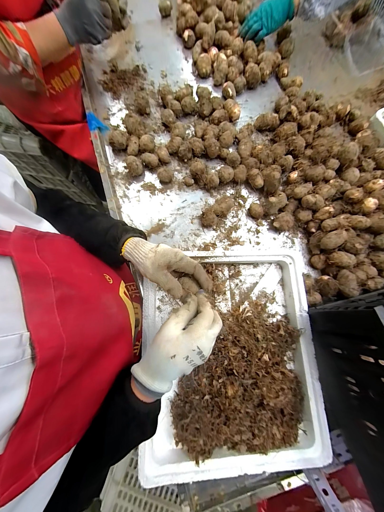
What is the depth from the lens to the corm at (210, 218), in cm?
48.8
